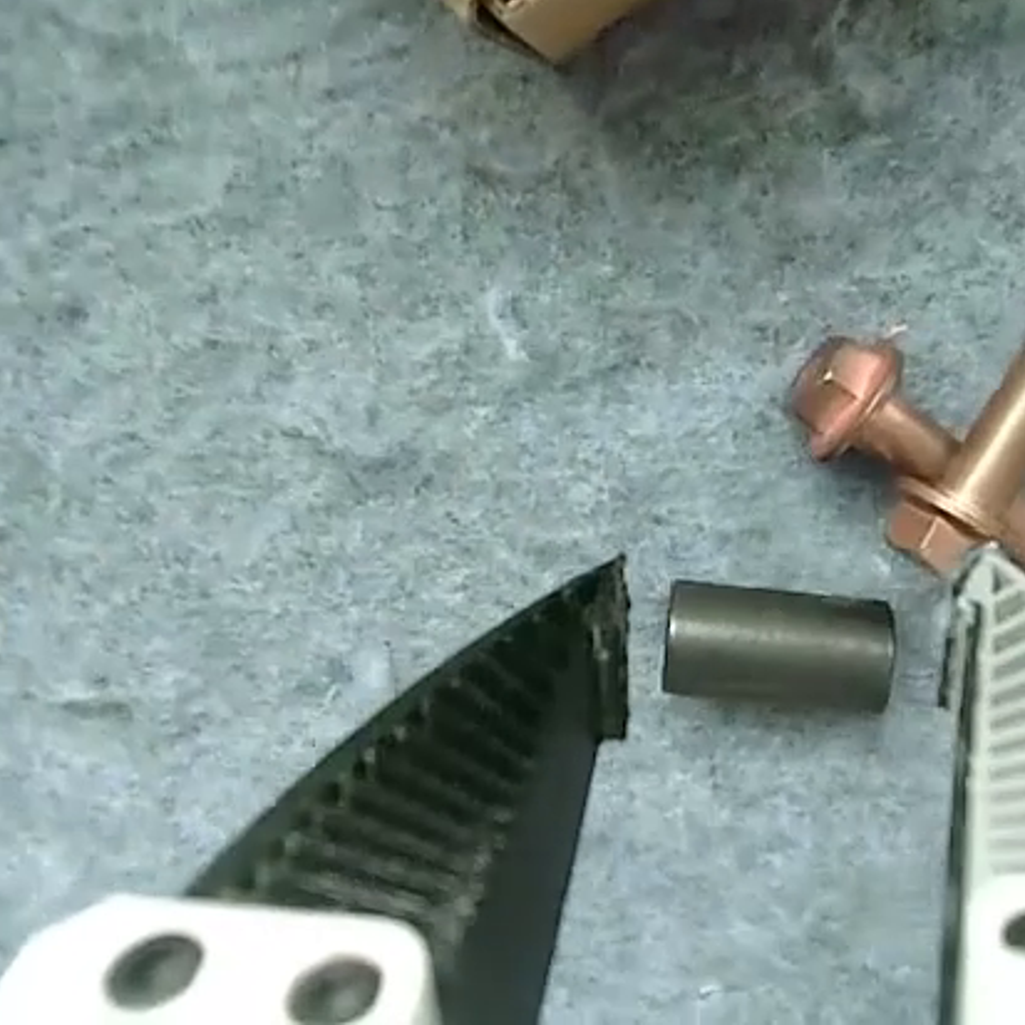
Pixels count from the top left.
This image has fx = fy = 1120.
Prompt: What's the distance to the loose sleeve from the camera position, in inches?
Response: 6.6 inches

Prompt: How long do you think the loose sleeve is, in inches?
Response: 1.3 inches

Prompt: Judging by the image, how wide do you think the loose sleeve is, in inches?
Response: 0.7 inches

